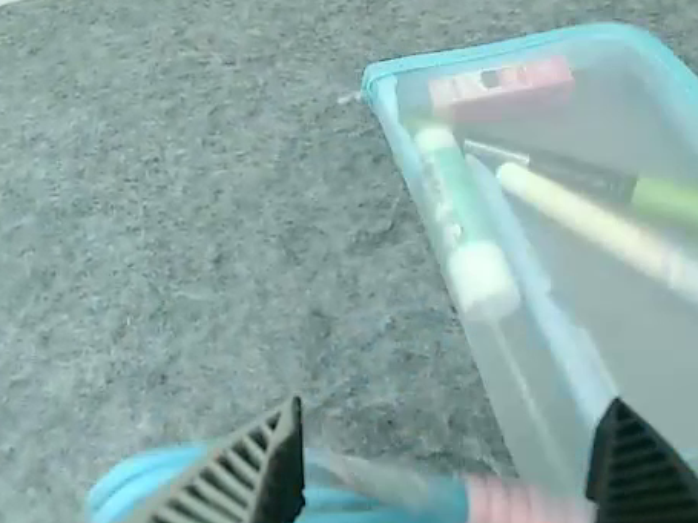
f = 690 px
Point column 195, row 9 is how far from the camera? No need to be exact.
32 centimeters
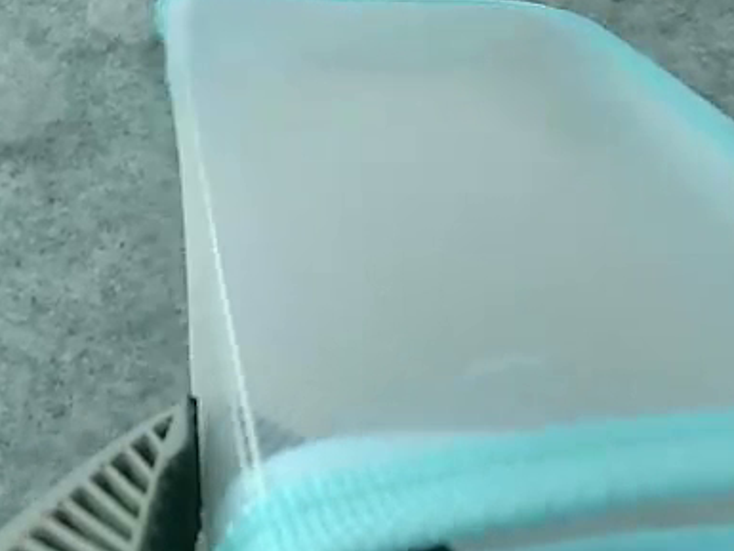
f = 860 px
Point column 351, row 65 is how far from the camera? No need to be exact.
23 centimeters
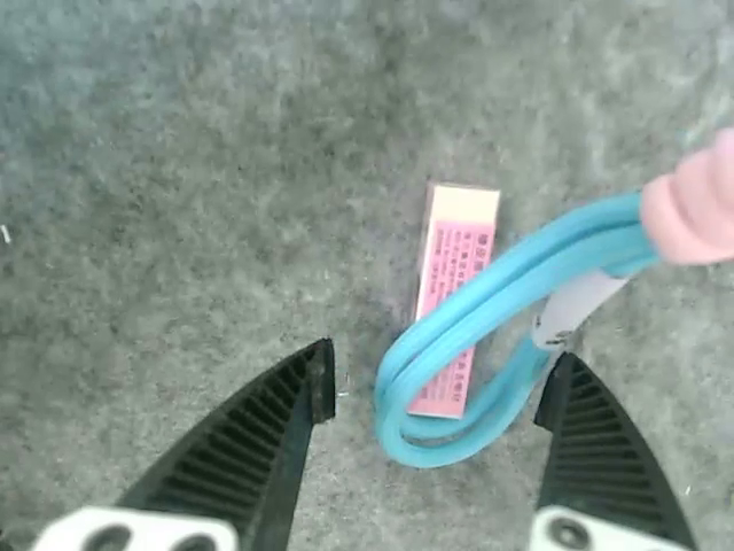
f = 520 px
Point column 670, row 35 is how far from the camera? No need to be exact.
13 centimeters
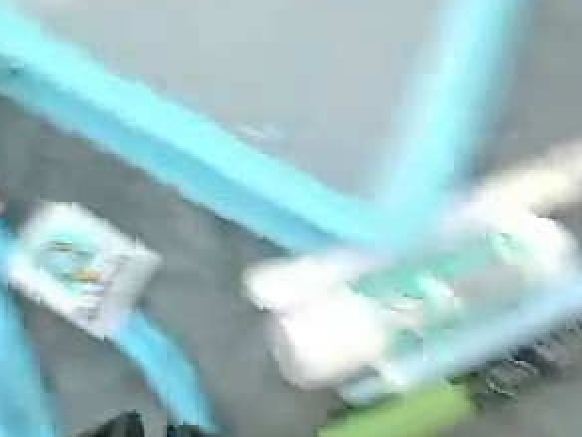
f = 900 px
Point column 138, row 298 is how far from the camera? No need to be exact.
23 centimeters
